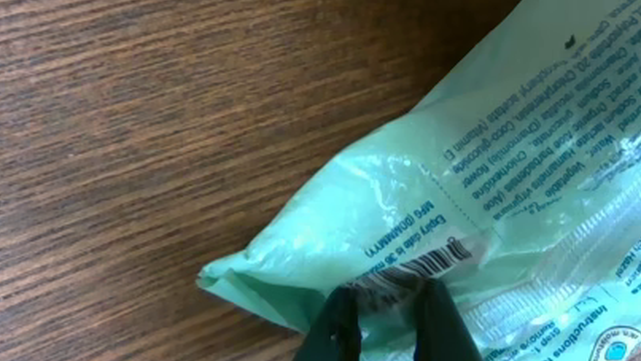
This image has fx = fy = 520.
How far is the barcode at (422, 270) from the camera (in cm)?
8.7
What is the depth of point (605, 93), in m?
0.08
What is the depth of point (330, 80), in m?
0.09
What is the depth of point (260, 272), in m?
0.08
